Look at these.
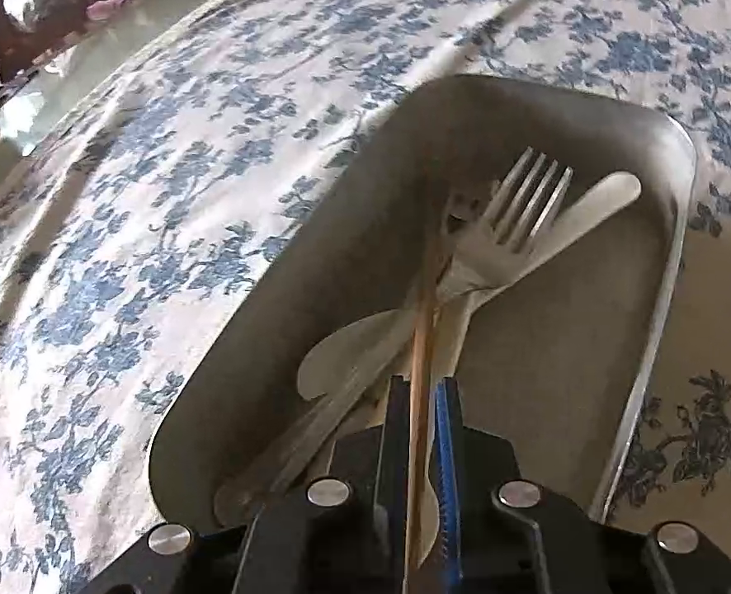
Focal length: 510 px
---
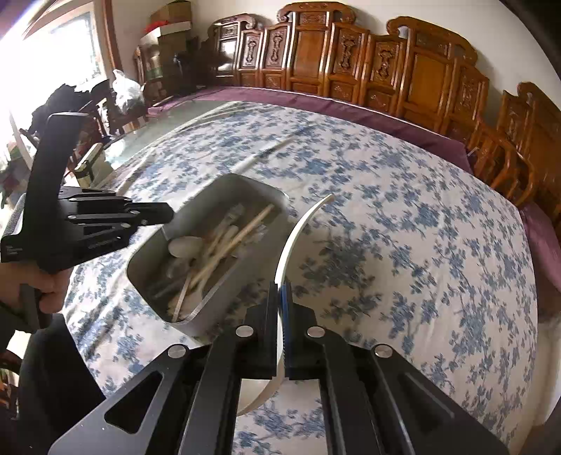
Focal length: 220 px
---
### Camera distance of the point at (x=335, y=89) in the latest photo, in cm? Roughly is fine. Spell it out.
one hundred one centimetres

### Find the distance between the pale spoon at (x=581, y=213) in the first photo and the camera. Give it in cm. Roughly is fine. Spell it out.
eighteen centimetres

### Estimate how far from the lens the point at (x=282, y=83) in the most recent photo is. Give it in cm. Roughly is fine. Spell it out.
one hundred sixteen centimetres

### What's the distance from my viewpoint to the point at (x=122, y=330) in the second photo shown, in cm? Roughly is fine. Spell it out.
twenty-one centimetres

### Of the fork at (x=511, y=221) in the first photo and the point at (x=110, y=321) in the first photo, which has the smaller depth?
the fork at (x=511, y=221) in the first photo

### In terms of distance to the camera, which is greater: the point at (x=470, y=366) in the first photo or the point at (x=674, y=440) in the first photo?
the point at (x=470, y=366) in the first photo

